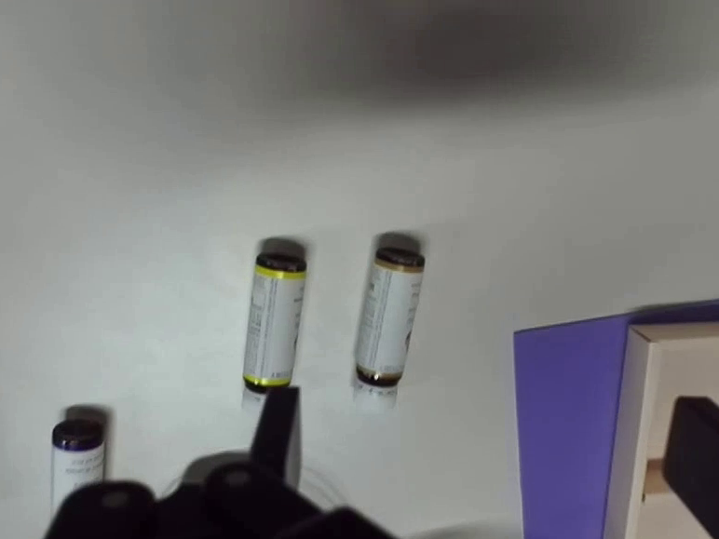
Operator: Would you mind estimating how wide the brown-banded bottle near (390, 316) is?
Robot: 3cm
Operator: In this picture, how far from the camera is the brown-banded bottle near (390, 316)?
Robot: 33cm
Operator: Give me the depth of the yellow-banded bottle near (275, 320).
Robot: 32cm
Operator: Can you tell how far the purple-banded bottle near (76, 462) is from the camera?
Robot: 33cm
